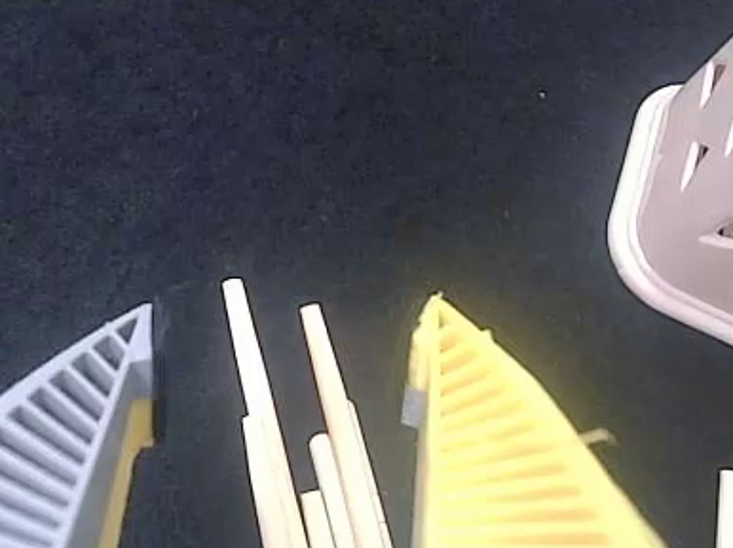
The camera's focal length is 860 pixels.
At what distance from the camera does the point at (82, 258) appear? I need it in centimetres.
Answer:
19 cm
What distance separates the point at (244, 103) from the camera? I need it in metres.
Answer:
0.22 m
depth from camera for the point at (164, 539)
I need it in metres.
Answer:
0.17 m
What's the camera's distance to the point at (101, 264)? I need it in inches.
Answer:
8 in
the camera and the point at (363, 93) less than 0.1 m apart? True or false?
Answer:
False
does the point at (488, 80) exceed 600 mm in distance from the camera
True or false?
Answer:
False
